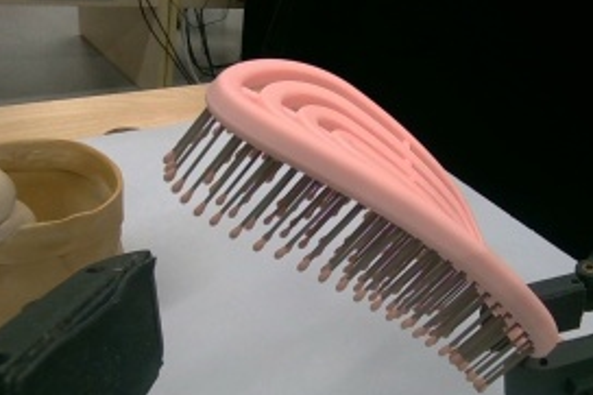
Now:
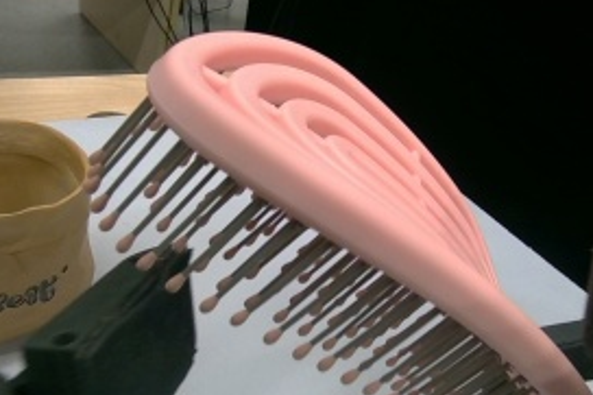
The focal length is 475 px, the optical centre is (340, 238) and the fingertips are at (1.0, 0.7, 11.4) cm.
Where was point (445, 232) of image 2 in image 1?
[435, 203]
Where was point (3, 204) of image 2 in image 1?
[46, 213]
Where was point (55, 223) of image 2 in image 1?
[95, 227]
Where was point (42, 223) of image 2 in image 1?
[84, 228]
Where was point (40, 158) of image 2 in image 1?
[74, 171]
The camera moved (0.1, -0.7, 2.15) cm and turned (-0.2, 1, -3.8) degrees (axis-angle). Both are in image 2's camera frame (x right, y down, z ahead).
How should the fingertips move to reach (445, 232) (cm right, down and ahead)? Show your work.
In image 1: (435, 203)
Lens distortion: small
Without the rotation = (435, 203) rotated by (0.2, -1, 3.8) degrees = (429, 208)
Shift in y = 208 - 232 = -24 px
Pixels from centre = 208 - 238 = -30 px
Depth = (focal length × move down - pixels from centre × move ahead) / shift = (475 × (-0.7) - (-30) × 2.15) / (-24) = (-332.5 - (-64.5)) / (-24) = -268 / (-24) = 11.2 cm
Right of the camera = (x - centre x) × depth / focal length = (445 - 340) × 11.2 / 475 = 2.5 cm
Down from the camera = (y - centre y) × depth / focal length = (232 - 238) × 11.2 / 475 = -0.1 cm
From the fingertips = (right, down, depth) - fingertips = (2.5, -0.1, 11.2) - (1.0, 0.7, 11.4) = (1.5, -0.8, -0.2) cm
Between the fingers? yes
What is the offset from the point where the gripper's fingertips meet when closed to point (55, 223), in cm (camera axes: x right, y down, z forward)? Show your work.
In image 1: (95, 227)
Lens distortion: small
Without the rotation = (95, 227) rotated by (0.2, -1, 3.8) degrees = (86, 209)
Shift in x = 86 - 55 = 31 px
Pixels from centre = 86 - 340 = -254 px
Depth = (focal length × move right - pixels from centre × move ahead) / shift = (475 × 0.1 - (-254) × 2.15) / 31 = (47.5 - (-546.1)) / 31 = 593.6 / 31 = 19.1 cm
Right of the camera = (x - centre x) × depth / focal length = (55 - 340) × 19.1 / 475 = -11.5 cm
Down from the camera = (y - centre y) × depth / focal length = (223 - 238) × 19.1 / 475 = -0.6 cm
From the fingertips = (right, down, depth) - fingertips = (-11.5, -0.6, 19.1) - (1.0, 0.7, 11.4) = (-12.5, -1.3, 7.7) cm
Between the fingers? no
